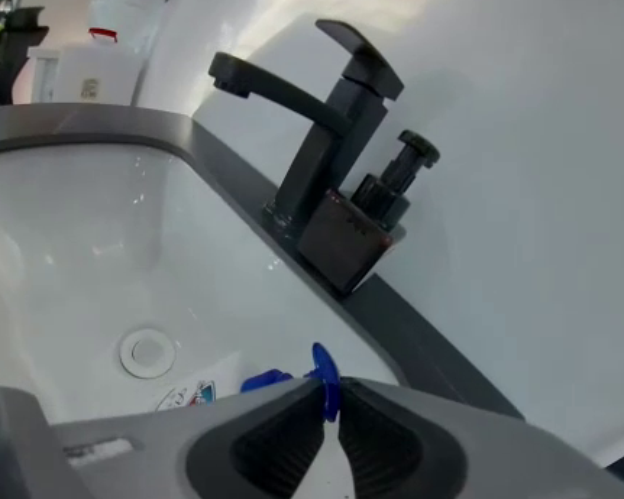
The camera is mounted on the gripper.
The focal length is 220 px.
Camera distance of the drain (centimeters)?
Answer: 19.2 cm
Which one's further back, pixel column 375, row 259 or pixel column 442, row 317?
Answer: pixel column 442, row 317
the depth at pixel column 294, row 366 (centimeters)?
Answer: 17.9 cm
